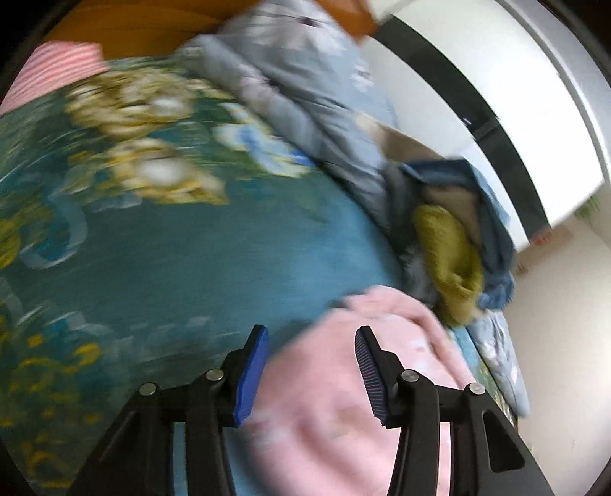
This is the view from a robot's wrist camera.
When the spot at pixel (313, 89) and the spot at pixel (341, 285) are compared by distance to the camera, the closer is the spot at pixel (341, 285).
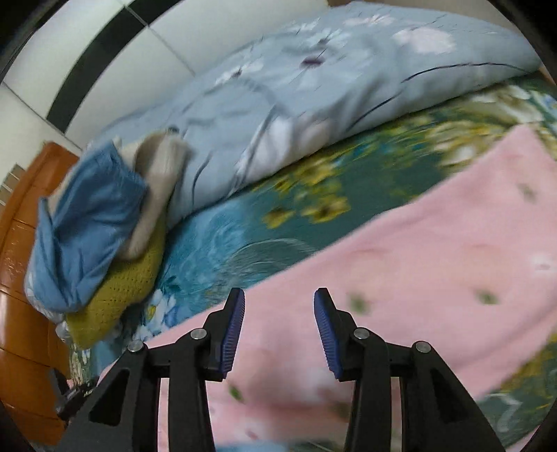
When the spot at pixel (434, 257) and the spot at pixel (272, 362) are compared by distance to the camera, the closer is the spot at pixel (434, 257).
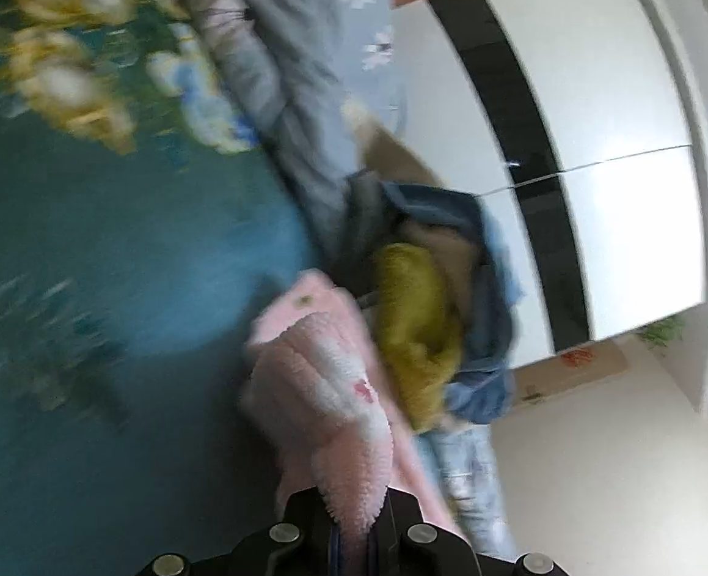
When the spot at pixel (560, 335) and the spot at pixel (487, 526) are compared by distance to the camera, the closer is the spot at pixel (487, 526).
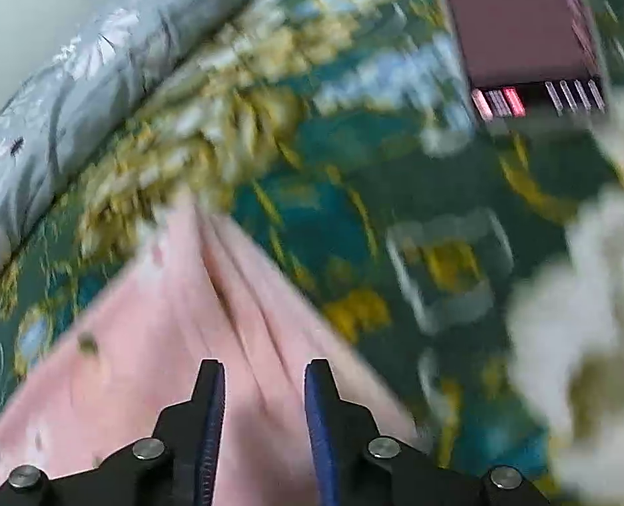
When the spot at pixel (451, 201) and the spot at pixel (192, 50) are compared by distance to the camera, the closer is the spot at pixel (451, 201).
